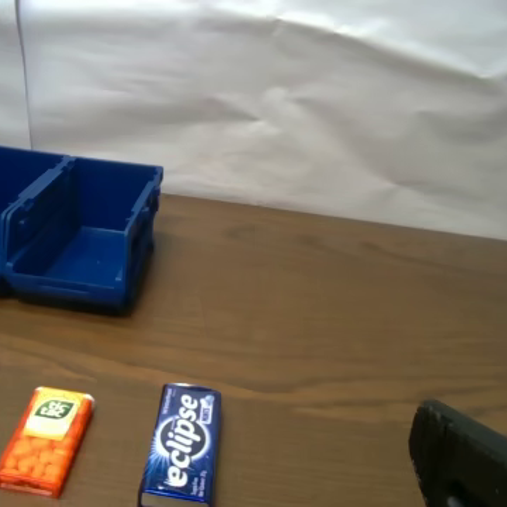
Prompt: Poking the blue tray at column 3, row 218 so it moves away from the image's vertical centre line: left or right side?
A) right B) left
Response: A

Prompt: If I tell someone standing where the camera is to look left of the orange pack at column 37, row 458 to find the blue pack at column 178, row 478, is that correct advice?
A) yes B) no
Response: B

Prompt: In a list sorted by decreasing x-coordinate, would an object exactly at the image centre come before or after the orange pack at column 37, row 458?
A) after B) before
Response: B

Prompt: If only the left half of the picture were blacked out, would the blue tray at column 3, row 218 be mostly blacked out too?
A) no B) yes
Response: B

